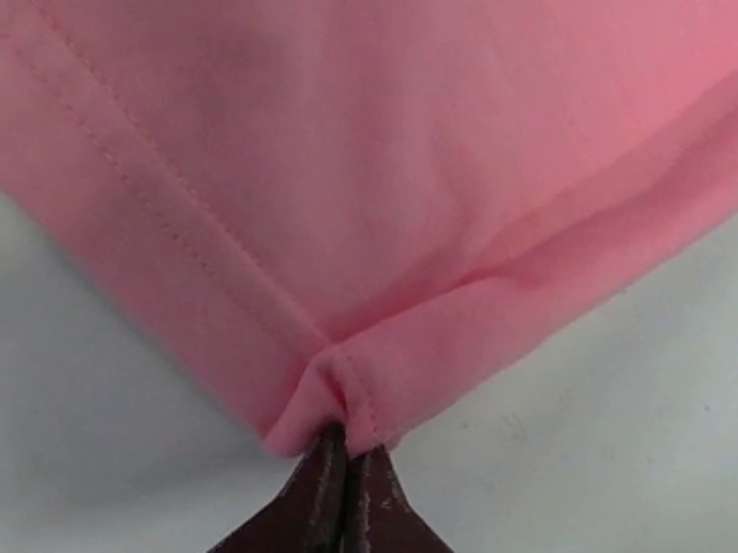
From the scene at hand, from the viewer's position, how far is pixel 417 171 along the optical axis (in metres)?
0.139

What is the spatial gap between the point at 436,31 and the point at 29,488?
0.106m

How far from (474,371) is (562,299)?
0.071ft

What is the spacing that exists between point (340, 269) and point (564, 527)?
89mm

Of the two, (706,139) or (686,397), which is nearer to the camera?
(706,139)

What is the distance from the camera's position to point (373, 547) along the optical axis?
89mm

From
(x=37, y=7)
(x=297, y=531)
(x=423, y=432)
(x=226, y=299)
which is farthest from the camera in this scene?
(x=423, y=432)

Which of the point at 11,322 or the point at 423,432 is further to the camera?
the point at 423,432

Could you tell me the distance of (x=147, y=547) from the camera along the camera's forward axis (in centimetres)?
15.3

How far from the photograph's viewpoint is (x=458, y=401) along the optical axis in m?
0.161

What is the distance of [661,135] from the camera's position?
5.91 inches

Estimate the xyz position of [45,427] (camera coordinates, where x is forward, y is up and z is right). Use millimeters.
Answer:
(138, -27, -57)

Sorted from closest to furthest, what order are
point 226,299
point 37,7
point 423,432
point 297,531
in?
point 297,531, point 37,7, point 226,299, point 423,432

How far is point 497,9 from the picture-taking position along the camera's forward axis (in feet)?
0.439

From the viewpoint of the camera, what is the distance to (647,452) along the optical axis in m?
0.181

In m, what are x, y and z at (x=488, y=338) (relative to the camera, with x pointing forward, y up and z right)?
(0.150, -0.012, 0.023)

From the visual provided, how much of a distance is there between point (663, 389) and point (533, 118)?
73 mm

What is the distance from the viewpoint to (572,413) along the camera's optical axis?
171 mm

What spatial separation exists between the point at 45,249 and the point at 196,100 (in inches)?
1.32

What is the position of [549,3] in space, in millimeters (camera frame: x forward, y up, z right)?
(136, 45, 30)

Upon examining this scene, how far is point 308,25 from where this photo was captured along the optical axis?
0.127 meters

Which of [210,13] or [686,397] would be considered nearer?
[210,13]

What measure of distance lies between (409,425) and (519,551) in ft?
0.174
